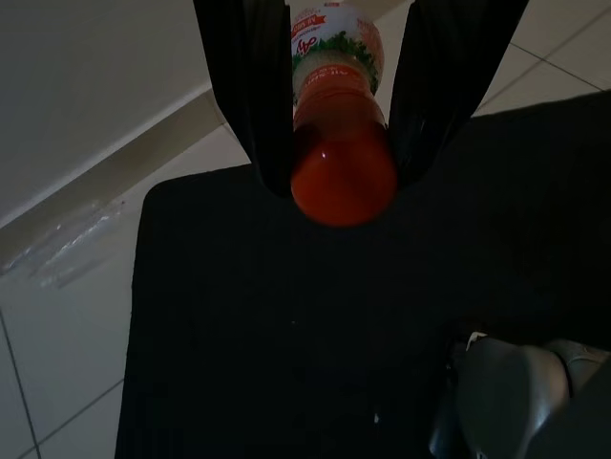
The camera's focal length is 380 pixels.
Give me the depth of pixel <117, 339>. Answer in cm. Roughly is fine.
65
Camera-to-pixel <109, 160> range (cm)? Roughly is fine.
76
Depth to pixel <161, 311>, please. Answer in cm. Roughly is fine.
65
Where along the depth axis is pixel <190, 423>, counting from the camera (cm)? Roughly is fine.
56
Please determine how far apart pixel <190, 423> and pixel <109, 160> are. Answer in cm. Roughly is fine.
53
